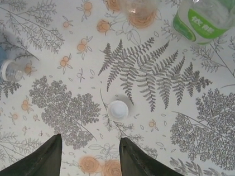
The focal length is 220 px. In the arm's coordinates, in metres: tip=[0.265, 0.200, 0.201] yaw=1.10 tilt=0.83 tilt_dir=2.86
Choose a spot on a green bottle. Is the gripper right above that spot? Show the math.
Green bottle: at (209, 8)
Spot straight below the gripper: (117, 119)
Gap right in the image: about 0.094 m
Gap up in the image: about 0.112 m
Image right, in the arm's axes = (cos(yaw), sin(yaw)) = (cos(1.10), sin(1.10)) = (0.454, 0.891)
Image up, in the arm's axes = (-sin(yaw), cos(yaw)) = (-0.891, 0.454)
Move = gap right * image right + gap up * image up = 0.094 * (0.454, 0.891) + 0.112 * (-0.891, 0.454) = (-0.057, 0.135) m
New position = tip + move = (0.265, 0.200) + (-0.057, 0.135) = (0.208, 0.335) m
Distance to move = sqrt((-0.057)^2 + 0.135^2) = 0.147 m
Lined up (within 0.02 m)? 0.147 >= 0.02, so no
